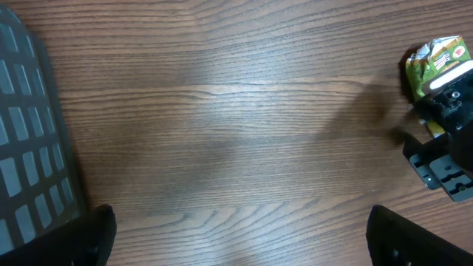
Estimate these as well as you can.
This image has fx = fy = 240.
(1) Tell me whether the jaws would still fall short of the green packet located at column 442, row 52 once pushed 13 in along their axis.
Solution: no
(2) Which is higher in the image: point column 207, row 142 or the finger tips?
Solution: point column 207, row 142
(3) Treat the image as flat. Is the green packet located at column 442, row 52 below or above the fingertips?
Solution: above
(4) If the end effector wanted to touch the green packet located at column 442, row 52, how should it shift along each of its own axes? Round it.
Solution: right by 24 cm, up by 3 cm, forward by 23 cm
